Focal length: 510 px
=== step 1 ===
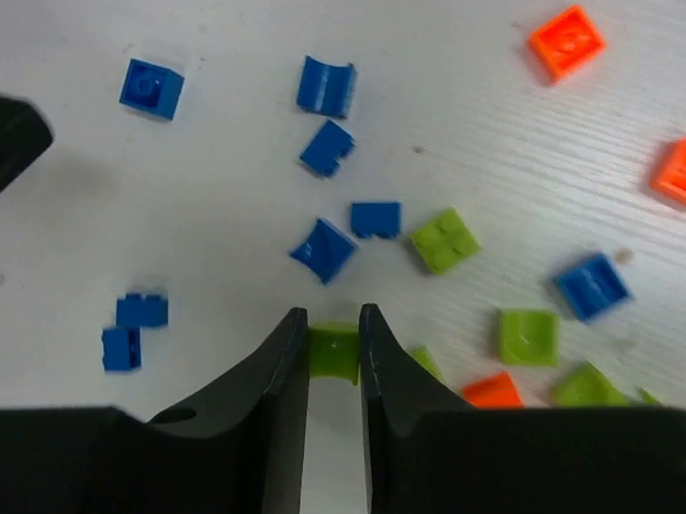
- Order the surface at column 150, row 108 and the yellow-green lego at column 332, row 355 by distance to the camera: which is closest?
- the yellow-green lego at column 332, row 355
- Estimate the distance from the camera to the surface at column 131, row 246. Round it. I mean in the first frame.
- 18 cm
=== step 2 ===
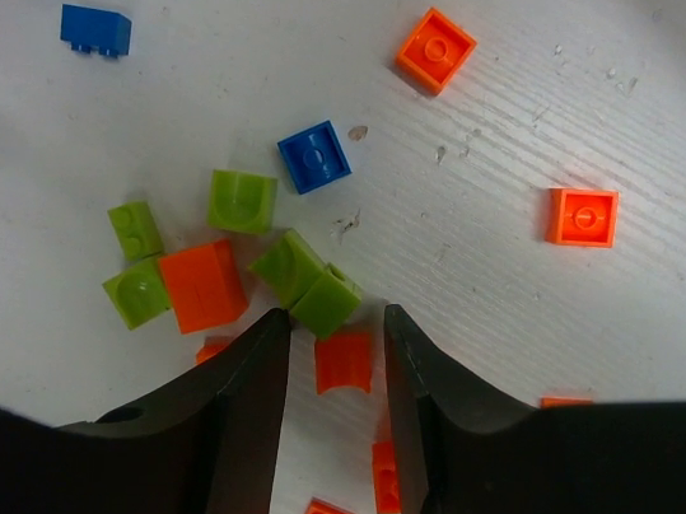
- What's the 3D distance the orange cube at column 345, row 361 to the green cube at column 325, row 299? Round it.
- 2 cm
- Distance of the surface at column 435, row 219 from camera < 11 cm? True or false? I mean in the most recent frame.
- false
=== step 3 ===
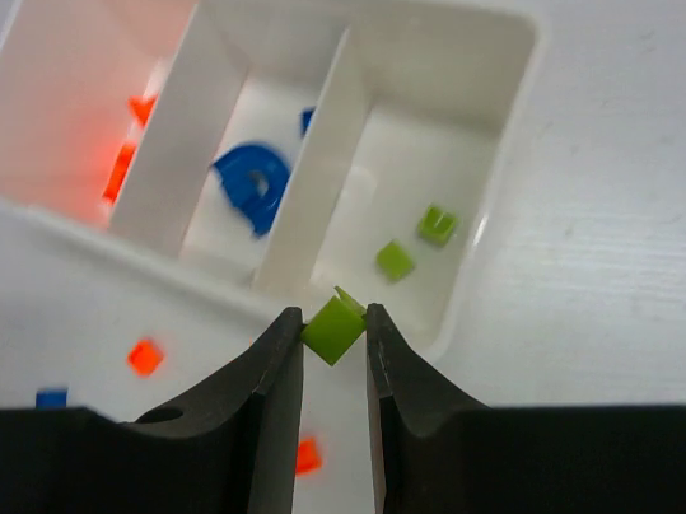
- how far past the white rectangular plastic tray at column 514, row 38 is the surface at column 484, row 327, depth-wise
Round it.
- 7 cm
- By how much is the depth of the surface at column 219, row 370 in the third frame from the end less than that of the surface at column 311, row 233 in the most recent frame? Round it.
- 9 cm
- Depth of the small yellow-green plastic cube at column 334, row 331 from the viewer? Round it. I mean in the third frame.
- 14 cm
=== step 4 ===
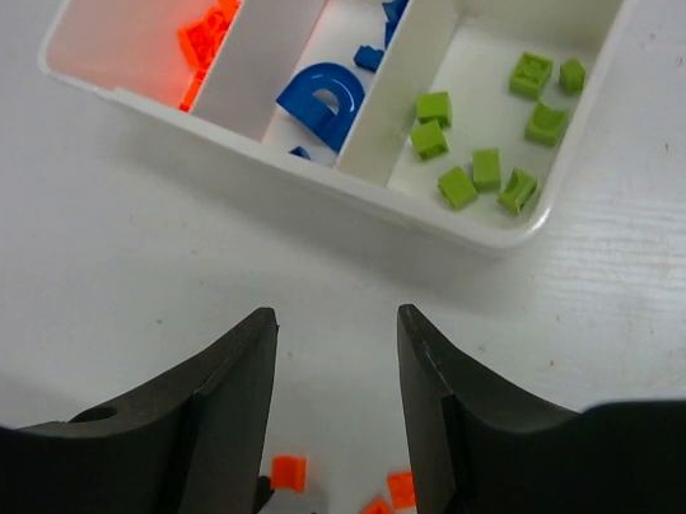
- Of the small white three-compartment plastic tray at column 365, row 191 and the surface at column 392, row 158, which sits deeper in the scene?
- the surface at column 392, row 158
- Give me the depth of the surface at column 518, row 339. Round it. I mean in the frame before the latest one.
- 25 cm
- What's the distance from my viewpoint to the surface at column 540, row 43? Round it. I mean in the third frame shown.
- 18 cm
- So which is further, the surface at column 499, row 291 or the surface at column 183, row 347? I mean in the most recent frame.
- the surface at column 183, row 347
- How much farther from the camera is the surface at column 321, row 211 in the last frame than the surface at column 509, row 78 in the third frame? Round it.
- 8 cm
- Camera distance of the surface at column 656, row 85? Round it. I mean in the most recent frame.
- 24 cm
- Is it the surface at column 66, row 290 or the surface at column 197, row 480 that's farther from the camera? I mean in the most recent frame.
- the surface at column 66, row 290
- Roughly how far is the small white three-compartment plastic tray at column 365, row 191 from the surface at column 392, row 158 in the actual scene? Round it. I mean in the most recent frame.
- 9 cm
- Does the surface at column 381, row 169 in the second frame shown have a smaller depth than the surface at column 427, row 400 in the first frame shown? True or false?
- false
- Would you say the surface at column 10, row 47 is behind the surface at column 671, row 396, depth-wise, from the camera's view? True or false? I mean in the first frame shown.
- true
